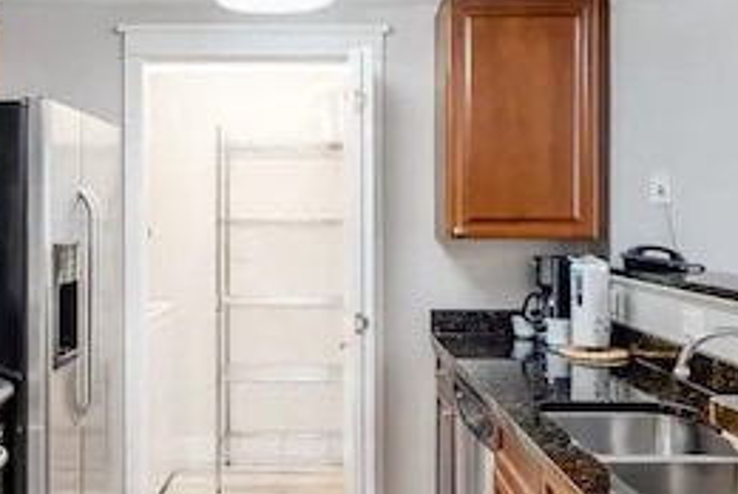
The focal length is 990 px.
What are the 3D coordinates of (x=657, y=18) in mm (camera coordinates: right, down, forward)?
(1074, -861, 3769)

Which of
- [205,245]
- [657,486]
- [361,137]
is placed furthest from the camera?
[205,245]

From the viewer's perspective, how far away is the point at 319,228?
5.24 m

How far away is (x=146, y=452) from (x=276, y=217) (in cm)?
161

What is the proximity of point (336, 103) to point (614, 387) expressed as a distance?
2.68m

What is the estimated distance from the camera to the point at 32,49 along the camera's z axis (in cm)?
379

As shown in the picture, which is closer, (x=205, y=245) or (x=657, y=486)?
(x=657, y=486)

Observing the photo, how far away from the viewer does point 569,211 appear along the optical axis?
3.55 metres

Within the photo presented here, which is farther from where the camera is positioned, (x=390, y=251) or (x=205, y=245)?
(x=205, y=245)

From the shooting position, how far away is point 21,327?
107 inches

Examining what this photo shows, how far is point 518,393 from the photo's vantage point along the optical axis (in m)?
2.65

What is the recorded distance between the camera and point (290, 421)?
527 cm

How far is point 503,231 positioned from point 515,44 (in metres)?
0.67

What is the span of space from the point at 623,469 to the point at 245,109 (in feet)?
11.2

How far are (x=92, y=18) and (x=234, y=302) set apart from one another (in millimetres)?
1883

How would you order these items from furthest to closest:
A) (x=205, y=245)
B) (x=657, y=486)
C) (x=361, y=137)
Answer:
(x=205, y=245)
(x=361, y=137)
(x=657, y=486)

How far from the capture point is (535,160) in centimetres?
355

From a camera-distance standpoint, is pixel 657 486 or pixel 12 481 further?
pixel 12 481

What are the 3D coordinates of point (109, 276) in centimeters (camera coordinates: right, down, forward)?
(-95, 11, 356)

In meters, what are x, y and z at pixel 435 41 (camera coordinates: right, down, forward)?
(0.25, -0.80, 3.83)

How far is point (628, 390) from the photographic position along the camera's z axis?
2.69 meters

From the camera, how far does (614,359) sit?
3130 mm

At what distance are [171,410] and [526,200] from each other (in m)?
2.31
